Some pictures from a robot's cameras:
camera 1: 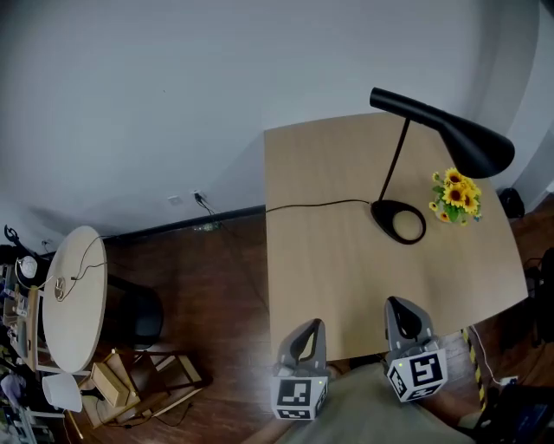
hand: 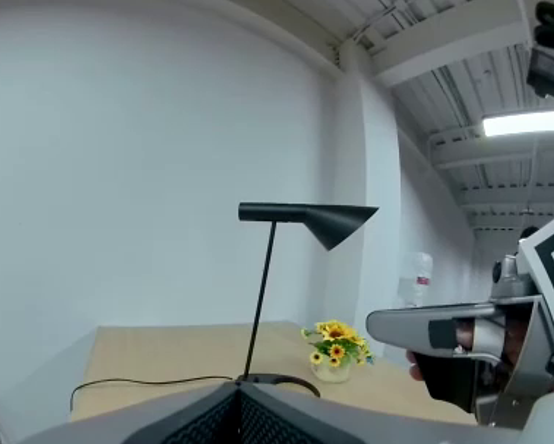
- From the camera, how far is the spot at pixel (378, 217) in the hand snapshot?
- 139.0 centimeters
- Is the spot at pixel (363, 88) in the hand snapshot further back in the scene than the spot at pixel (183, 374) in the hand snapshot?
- yes
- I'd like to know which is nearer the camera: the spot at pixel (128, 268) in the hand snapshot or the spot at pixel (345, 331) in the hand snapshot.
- the spot at pixel (345, 331) in the hand snapshot
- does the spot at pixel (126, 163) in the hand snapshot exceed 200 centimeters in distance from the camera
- no
